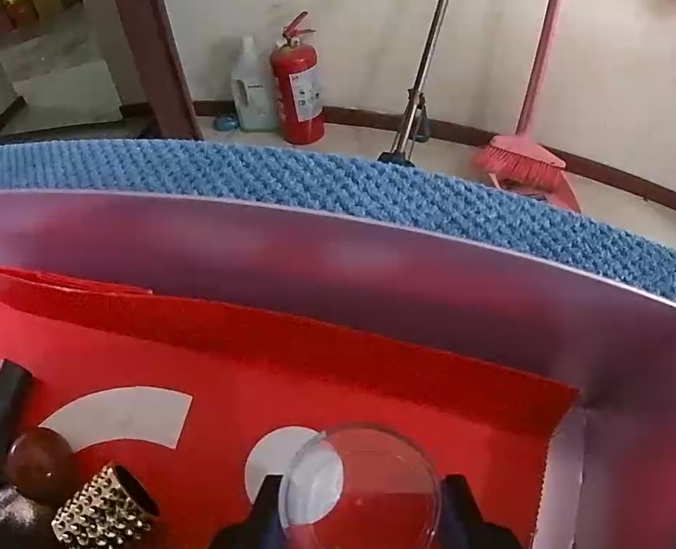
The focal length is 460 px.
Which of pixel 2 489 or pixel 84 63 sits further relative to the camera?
pixel 84 63

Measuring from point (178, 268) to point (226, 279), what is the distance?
1.7 cm

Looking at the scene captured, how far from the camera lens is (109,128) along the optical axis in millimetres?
1613

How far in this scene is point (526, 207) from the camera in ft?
0.668

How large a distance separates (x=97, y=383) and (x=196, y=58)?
1461mm

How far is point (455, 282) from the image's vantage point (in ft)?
0.360

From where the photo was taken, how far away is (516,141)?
1.154 meters

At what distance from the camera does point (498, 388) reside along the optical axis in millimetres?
123

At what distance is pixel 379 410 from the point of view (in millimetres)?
140

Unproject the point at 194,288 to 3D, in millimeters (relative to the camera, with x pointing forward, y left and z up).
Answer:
(146, 47, -3)

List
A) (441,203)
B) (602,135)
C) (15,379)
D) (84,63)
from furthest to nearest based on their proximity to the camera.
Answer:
(84,63) → (602,135) → (441,203) → (15,379)

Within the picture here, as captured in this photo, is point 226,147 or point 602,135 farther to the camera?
point 602,135

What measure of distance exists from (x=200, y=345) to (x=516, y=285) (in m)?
0.107

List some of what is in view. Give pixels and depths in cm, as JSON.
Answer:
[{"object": "fire extinguisher", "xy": [297, 81], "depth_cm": 120.9}]

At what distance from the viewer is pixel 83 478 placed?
0.137 m

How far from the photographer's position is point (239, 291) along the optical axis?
5.52 inches

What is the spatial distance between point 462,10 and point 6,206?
1157 mm

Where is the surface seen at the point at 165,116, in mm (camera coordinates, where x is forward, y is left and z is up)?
(704, 288, 280)
